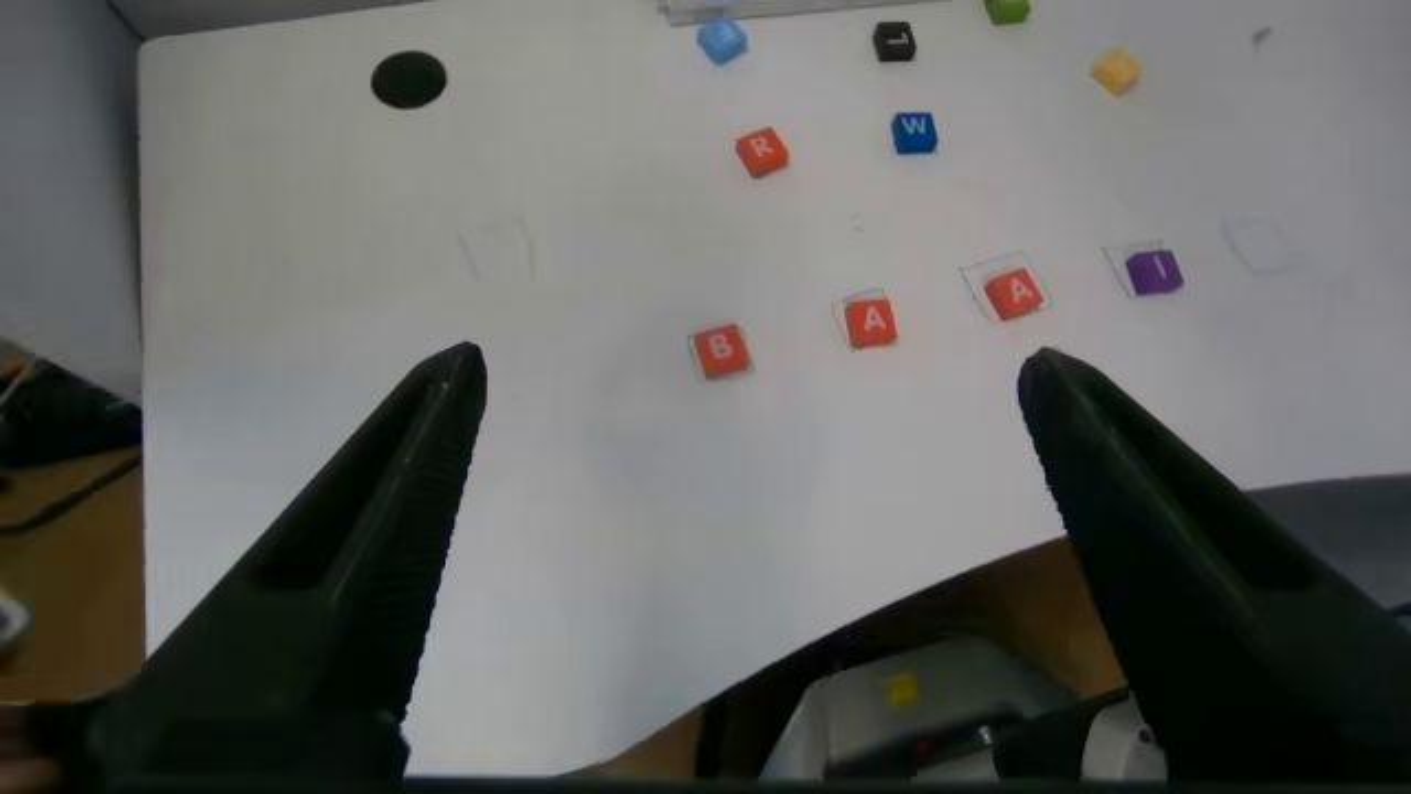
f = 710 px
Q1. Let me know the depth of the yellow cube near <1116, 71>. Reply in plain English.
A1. The camera sees the yellow cube near <1116, 71> at a depth of 60 cm.

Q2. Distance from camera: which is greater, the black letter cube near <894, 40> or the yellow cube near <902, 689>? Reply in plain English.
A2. Of the black letter cube near <894, 40> and the yellow cube near <902, 689>, the one with the larger depth is the yellow cube.

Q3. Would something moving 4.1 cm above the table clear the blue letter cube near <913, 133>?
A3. yes

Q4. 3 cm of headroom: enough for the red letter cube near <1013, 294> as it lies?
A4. yes

